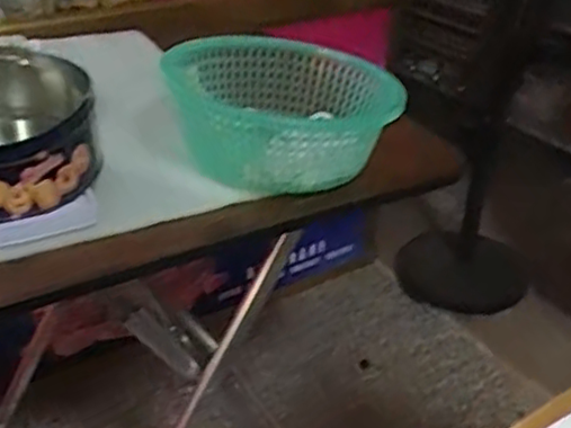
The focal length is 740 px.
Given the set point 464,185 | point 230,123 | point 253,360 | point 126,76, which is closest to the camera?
point 230,123

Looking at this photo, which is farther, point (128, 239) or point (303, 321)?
point (303, 321)

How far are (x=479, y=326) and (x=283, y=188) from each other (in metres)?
1.088

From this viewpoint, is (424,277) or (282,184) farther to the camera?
(424,277)

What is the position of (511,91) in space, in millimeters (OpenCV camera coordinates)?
(692, -374, 2244)

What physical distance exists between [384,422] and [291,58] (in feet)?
2.781

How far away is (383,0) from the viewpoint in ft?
5.275

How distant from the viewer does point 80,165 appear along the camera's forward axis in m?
0.652

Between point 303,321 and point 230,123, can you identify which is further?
point 303,321

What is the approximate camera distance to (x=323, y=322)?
1638 mm

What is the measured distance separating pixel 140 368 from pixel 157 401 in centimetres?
20.7

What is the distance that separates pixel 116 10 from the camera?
1198 mm

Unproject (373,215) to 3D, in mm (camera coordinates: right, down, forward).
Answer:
(206, 4, 1730)

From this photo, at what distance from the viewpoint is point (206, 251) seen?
66.5 cm

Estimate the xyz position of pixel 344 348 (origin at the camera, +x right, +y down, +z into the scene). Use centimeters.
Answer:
(12.5, 28.7, 157.3)

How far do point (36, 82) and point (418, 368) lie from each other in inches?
40.57

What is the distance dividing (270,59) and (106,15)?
17.38 inches

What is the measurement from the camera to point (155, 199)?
68.9cm

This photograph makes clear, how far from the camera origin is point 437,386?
149.3cm

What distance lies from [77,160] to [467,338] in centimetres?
117.7

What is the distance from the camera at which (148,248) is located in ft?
2.224

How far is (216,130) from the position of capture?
67.9 cm

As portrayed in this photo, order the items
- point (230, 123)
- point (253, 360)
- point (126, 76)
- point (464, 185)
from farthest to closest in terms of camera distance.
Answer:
point (464, 185) → point (253, 360) → point (126, 76) → point (230, 123)
